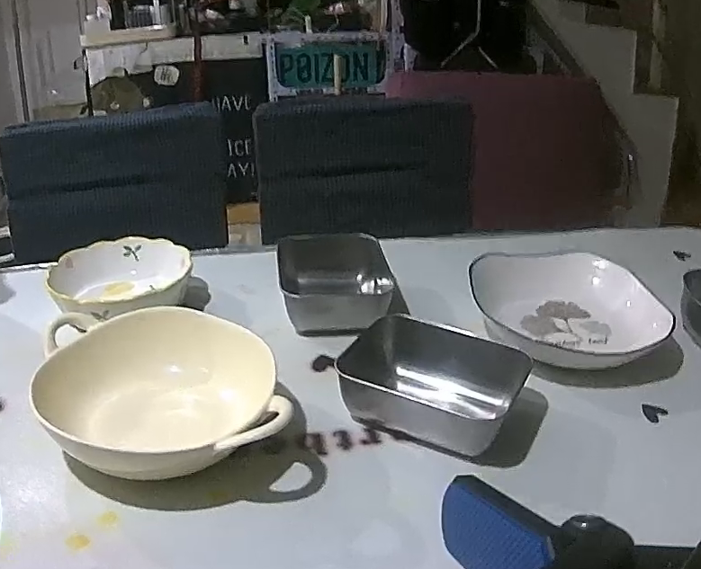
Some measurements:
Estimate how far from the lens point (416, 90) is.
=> 2049 millimeters
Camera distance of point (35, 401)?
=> 422 millimeters
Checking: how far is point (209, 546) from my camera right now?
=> 386 millimeters
